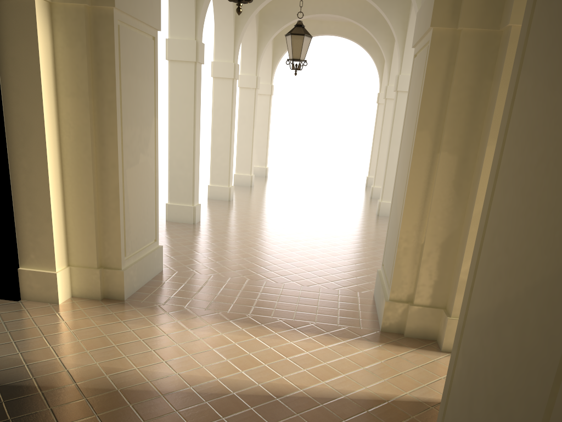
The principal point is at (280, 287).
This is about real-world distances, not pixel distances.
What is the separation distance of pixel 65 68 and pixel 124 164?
4.08ft

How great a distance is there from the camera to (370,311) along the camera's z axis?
6973 mm

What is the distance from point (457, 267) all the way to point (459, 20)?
2.67 m

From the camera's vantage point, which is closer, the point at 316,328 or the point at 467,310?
the point at 467,310

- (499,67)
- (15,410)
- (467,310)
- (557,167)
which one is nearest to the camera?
(557,167)

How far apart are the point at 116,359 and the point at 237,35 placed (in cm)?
1176

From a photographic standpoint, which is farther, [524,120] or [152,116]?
[152,116]

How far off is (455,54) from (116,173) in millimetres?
4236

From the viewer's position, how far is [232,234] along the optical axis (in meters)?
10.8

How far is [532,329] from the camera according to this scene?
1.92 m

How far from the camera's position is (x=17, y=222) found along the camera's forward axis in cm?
607

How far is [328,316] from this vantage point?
665 centimetres

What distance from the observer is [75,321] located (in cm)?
587

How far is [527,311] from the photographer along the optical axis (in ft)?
6.53

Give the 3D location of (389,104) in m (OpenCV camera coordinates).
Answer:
(3.90, -6.58, 17.30)

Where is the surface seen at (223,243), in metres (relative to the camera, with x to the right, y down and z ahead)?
(-1.20, -0.92, 10.02)

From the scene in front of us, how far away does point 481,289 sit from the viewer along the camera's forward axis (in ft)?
8.53

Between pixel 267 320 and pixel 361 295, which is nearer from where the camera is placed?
pixel 267 320

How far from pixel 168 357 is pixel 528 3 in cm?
429

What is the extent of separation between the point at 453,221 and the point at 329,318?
2.04m

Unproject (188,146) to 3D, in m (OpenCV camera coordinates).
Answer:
(-2.13, -3.25, 11.05)

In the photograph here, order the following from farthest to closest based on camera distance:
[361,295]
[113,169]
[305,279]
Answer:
1. [305,279]
2. [361,295]
3. [113,169]

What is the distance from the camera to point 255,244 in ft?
33.3
